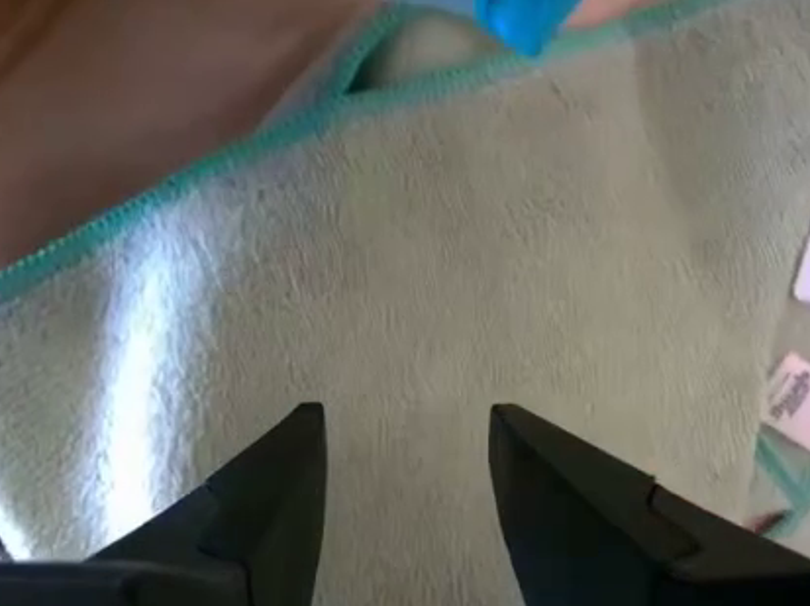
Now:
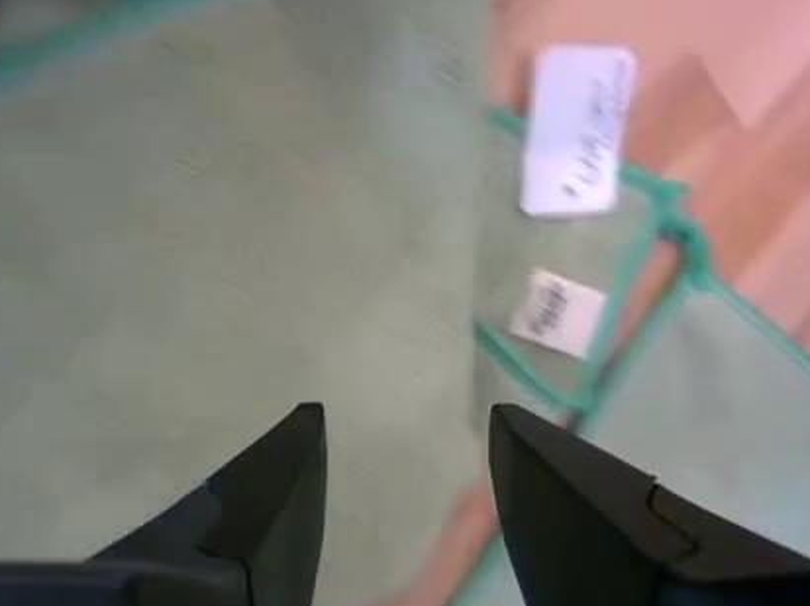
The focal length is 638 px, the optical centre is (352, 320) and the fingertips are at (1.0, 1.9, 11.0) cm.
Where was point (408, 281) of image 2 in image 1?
[714, 350]
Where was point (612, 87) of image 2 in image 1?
out of view
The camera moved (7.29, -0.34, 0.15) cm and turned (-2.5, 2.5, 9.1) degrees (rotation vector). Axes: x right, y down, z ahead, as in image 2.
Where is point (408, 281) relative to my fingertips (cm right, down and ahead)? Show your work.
In image 1: (714, 350)
Lens distortion: small
With the camera's turn undone = (714, 350) rotated by (2.5, -2.5, -9.1) degrees = (676, 268)
Disparity in x = 676 − 408 = 268 px
Pixels from centre = 676 − 352 = 324 px
Depth = (focal length × move right − pixels from centre × move ahead) / disparity = (638 × 7.29 − 324 × 0.15) / 268 = (4651.02 − 48.6) / 268 = 4602.42 / 268 = 17.2 cm
Right of the camera = (x − centre x) × depth / focal length = (408 − 352) × 17.2 / 638 = 1.5 cm
Down from the camera = (y − centre y) × depth / focal length = (281 − 320) × 17.2 / 638 = -1.1 cm
Offset = (right, down, depth) − fingertips = (1.5, -1.1, 17.2) − (1.0, 1.9, 11.0) = (0.5, -3.0, 6.2) cm
Between the fingers? no
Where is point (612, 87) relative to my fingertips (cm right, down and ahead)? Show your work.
In image 1: out of view, so can't triangulate
Depth ≈ 19.6 cm
Right of the camera = (x − centre x) × depth / focal length = (612 − 352) × 19.6 / 638 = 8.0 cm
Down from the camera = (y − centre y) × depth / focal length = (87 − 320) × 19.6 / 638 = -7.2 cm
Offset = (right, down, depth) − fingertips = (8.0, -7.2, 19.6) − (1.0, 1.9, 11.0) = (7.0, -9.1, 8.6) cm
Between the fingers? no
